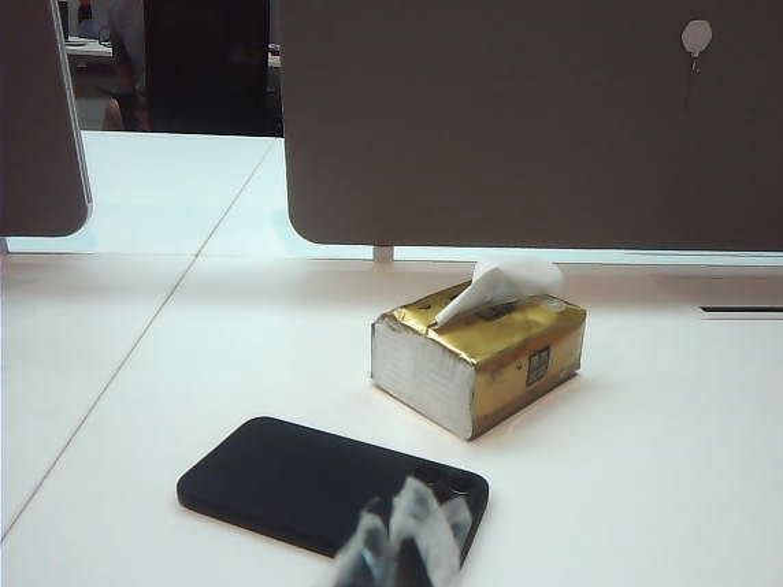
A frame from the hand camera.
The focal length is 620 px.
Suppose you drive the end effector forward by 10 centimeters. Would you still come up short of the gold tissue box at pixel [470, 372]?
Yes.

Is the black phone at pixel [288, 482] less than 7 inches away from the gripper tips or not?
No.

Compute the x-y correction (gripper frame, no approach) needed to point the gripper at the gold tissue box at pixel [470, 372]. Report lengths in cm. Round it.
In the gripper's frame, pointing the fingers straight at the gold tissue box at pixel [470, 372] calls for a shift of 2 centimeters right and 15 centimeters down.

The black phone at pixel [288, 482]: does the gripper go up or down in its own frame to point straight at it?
In the tool frame, pointing straight at the black phone at pixel [288, 482] requires the gripper to move down.

